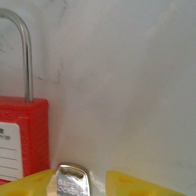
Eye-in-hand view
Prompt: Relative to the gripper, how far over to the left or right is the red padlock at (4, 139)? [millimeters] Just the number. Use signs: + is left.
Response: +36

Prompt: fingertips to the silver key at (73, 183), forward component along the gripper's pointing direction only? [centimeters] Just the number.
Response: 0.7

